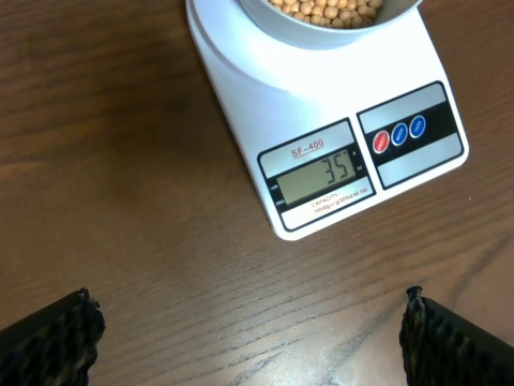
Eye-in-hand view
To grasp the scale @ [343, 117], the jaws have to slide right.
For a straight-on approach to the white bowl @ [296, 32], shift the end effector 2.2 centimeters to the right and 6.8 centimeters up.
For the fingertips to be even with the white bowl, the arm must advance 12.0 centimeters.
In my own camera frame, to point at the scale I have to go up.
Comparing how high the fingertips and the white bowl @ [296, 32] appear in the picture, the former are lower.
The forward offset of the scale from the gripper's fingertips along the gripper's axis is 15.7 centimeters.
